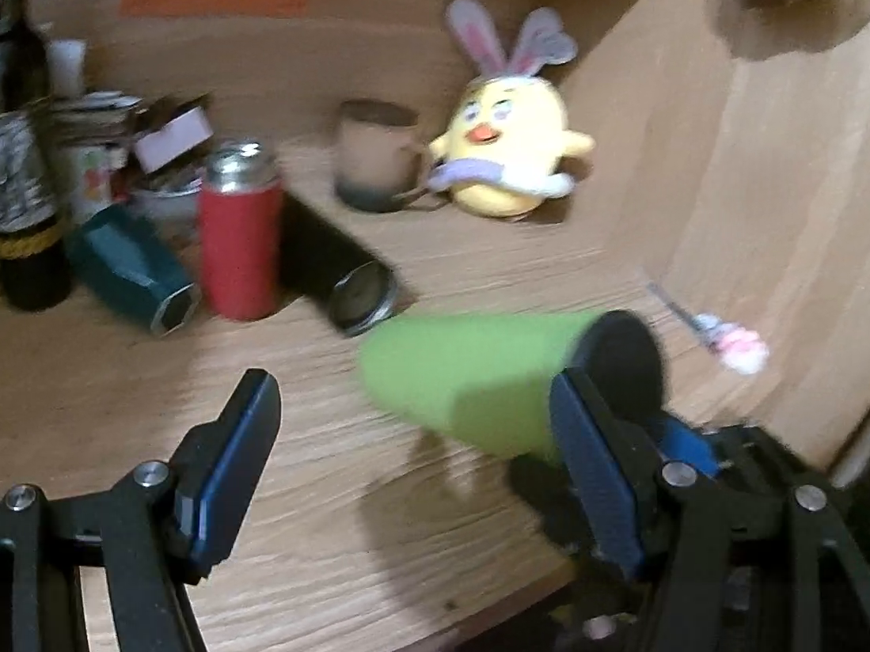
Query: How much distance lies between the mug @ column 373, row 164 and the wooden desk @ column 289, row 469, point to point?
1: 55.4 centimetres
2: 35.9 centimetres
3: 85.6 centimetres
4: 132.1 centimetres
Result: 2: 35.9 centimetres
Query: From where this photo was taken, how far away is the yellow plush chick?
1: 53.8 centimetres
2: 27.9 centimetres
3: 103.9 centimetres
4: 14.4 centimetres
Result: 1: 53.8 centimetres
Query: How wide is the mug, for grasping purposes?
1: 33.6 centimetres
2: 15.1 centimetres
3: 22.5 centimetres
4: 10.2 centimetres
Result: 4: 10.2 centimetres
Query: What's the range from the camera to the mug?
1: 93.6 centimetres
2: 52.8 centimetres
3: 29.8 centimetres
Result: 2: 52.8 centimetres
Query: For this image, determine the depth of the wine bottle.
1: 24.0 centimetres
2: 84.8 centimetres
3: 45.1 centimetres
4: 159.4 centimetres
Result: 1: 24.0 centimetres
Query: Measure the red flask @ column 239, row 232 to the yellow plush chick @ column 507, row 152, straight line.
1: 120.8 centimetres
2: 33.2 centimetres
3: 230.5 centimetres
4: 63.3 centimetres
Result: 2: 33.2 centimetres
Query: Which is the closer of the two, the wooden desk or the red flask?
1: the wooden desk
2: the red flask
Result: 1: the wooden desk
